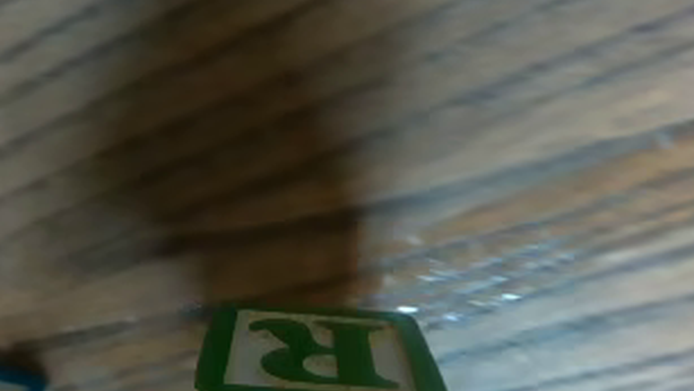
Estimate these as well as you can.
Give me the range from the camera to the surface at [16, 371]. 128 mm.
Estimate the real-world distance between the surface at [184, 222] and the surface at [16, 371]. 43 mm.
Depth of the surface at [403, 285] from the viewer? 127 mm.
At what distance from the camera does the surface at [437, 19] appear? 112 mm.
